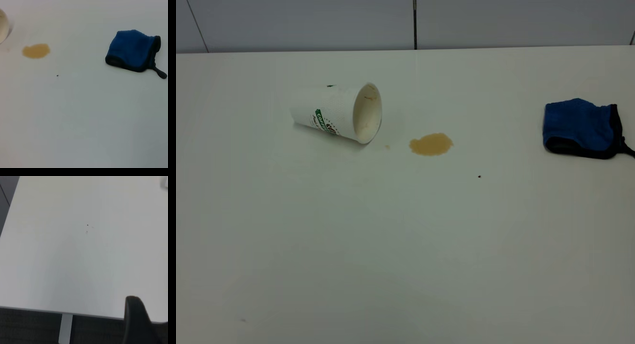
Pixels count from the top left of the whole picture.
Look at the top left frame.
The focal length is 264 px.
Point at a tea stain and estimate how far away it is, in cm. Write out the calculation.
Location: (36, 51)
Edges: (22, 51), (49, 51)
Span in pixels = 49 - 22 = 27 px
Actual span ≈ 6.6 cm
Distance = focal length × actual span / span in pixels = 264 × 6.6 / 27 = 64.5 cm
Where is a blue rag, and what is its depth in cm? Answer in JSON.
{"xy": [132, 57], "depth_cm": 61.6}
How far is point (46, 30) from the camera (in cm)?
68.1
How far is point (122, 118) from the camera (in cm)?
53.7
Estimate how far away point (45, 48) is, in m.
0.646
